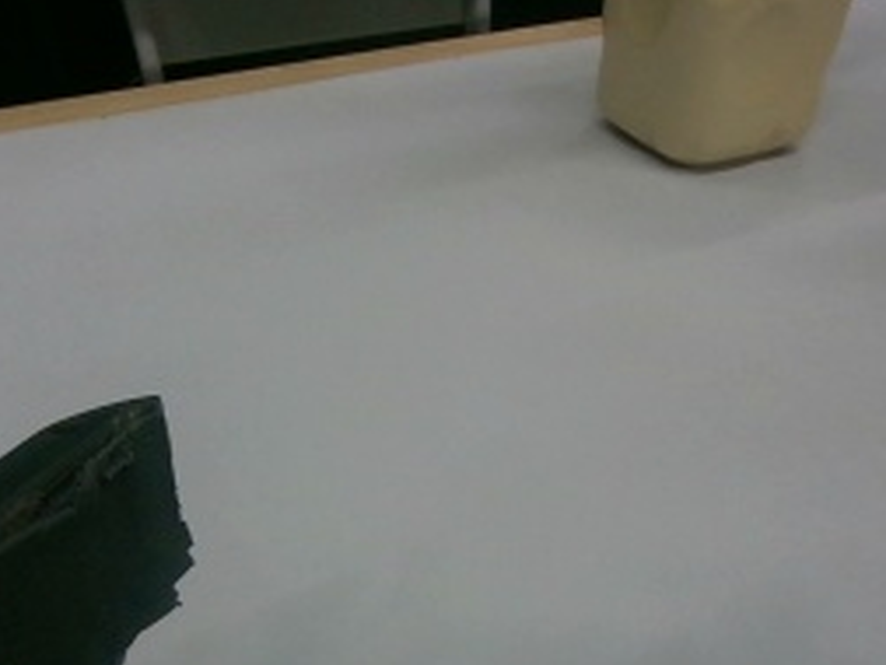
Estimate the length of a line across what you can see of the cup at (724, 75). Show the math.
Actual size ≈ 9.7 cm
Endpoints: (600, 75), (824, 75)
Size in pixels = 824 - 600 = 224 px
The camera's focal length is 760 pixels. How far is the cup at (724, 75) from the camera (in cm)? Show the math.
Distance = focal length · actual size / size in pixels = 760 · 9.7 / 224 = 32.9 cm
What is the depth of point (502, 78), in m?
0.427
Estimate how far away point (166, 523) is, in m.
0.084
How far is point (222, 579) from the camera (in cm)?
17.4
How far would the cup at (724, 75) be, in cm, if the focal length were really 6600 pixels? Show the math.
Distance = focal length · actual size / size in pixels = 6600 · 9.7 / 224 = 285.8 cm
